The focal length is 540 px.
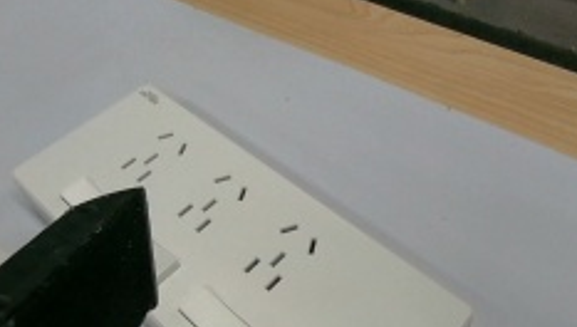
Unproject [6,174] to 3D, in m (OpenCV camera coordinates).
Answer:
(-0.153, 0.006, 0.310)

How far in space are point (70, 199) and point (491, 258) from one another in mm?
198

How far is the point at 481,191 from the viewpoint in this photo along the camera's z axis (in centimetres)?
27.0

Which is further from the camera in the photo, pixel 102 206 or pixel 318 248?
pixel 318 248

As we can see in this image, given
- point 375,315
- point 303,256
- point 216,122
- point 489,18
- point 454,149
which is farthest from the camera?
point 489,18

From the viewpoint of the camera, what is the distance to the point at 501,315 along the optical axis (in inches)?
8.92

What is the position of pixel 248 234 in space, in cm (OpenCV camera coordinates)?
(-1.7, 3.1, 23.8)

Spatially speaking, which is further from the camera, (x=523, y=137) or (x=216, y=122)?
(x=216, y=122)

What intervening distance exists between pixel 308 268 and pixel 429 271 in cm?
6.1

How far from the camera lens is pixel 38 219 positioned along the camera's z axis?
0.287 metres

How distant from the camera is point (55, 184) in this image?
26.8 cm

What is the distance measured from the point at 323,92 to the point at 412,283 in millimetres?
150

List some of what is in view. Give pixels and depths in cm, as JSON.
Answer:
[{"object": "strip", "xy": [226, 236], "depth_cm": 23.9}]

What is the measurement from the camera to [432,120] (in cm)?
30.6

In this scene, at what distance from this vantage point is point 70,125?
331 mm

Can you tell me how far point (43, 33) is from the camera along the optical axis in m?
0.394

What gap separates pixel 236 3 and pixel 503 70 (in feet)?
0.698

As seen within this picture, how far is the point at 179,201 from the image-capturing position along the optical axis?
0.254 metres
